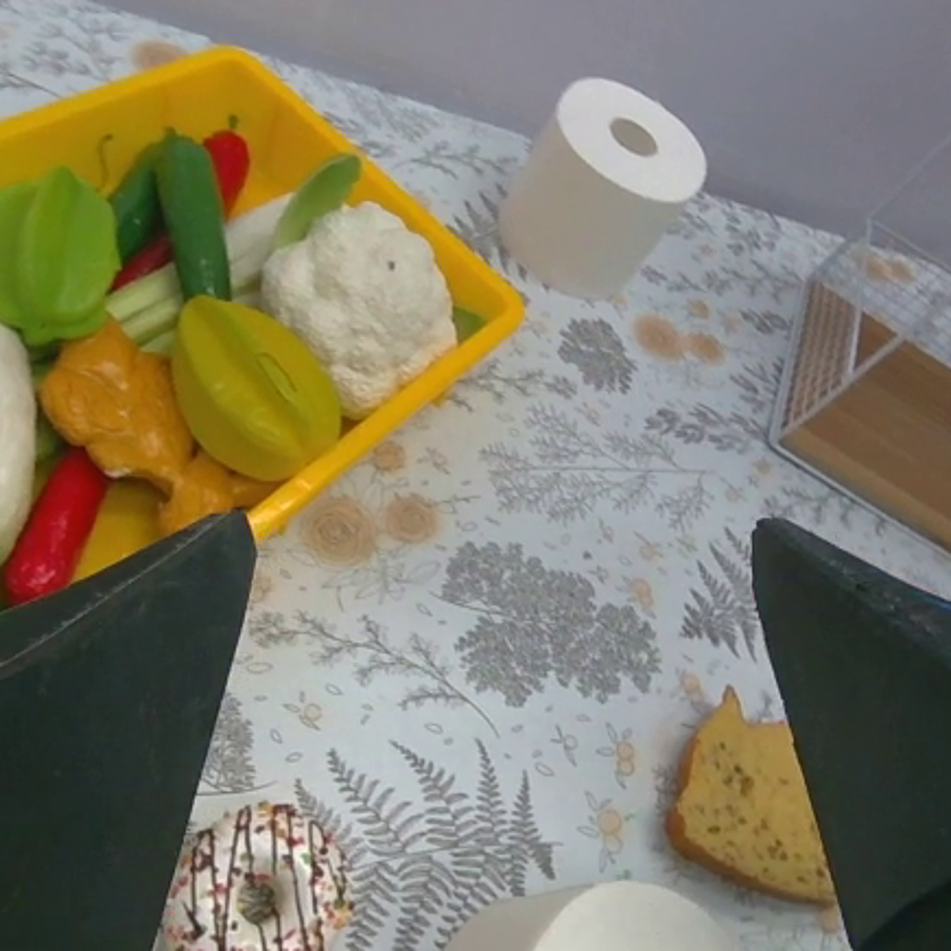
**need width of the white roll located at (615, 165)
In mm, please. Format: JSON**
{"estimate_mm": 99}

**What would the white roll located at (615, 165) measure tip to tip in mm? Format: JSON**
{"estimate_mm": 143}

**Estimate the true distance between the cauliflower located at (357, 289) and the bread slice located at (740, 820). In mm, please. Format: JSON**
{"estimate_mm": 322}

